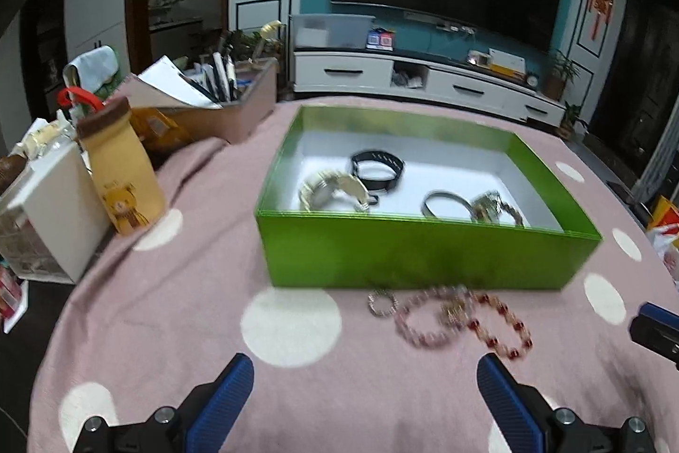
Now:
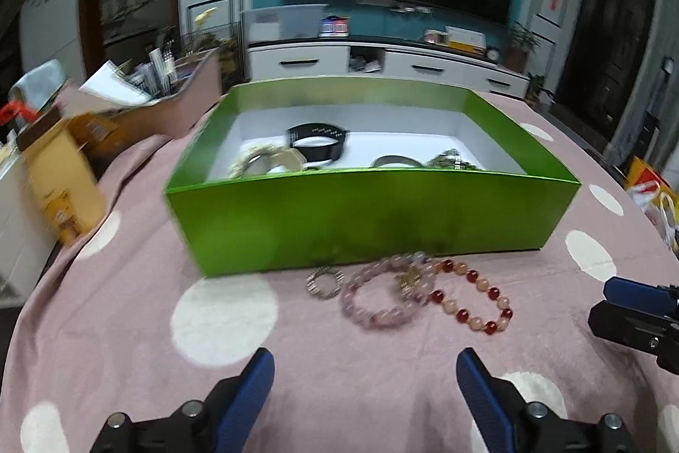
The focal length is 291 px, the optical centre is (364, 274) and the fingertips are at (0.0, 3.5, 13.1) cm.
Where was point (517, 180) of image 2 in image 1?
[550, 235]
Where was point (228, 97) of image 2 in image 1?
[297, 118]
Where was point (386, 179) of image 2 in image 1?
[441, 228]
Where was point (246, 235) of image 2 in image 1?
[317, 256]
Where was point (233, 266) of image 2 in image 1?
[301, 280]
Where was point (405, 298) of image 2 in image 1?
[448, 324]
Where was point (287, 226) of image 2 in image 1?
[353, 253]
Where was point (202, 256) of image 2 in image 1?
[275, 269]
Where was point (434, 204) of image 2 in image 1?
[481, 250]
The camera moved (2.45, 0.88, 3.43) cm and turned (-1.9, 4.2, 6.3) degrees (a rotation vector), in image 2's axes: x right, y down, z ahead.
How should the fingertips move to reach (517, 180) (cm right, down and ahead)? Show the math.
Same point in image 1: (550, 235)
Lens distortion: too large to triangulate
Depth: about 15.5 cm
Right of the camera: about 9.5 cm
Down from the camera: about -5.8 cm
From the fingertips = (right, down, depth) - fingertips = (9.5, -5.8, 15.5) - (0.0, 3.5, 13.1) = (9.5, -9.3, 2.4) cm
Would closing now pinch that exact spot? no
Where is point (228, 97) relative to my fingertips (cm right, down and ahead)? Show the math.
Same point in image 1: (297, 118)
Lens distortion: too large to triangulate
Depth: about 22.1 cm
Right of the camera: about -13.2 cm
Down from the camera: about -17.1 cm
From the fingertips = (right, down, depth) - fingertips = (-13.2, -17.1, 22.1) - (0.0, 3.5, 13.1) = (-13.2, -20.6, 9.0) cm
Would closing now pinch that exact spot? no
